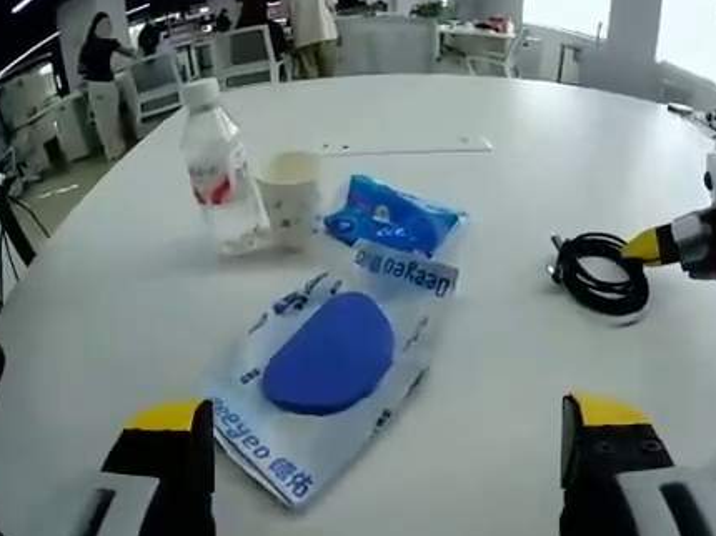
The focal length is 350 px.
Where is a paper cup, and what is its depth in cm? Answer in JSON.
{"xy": [288, 177], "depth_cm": 31.3}
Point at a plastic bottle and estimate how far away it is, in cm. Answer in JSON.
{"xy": [222, 183], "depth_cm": 28.7}
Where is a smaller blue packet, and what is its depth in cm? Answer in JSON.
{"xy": [378, 213], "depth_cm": 36.9}
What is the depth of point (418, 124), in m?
0.628
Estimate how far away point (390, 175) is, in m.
0.470
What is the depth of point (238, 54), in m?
2.237
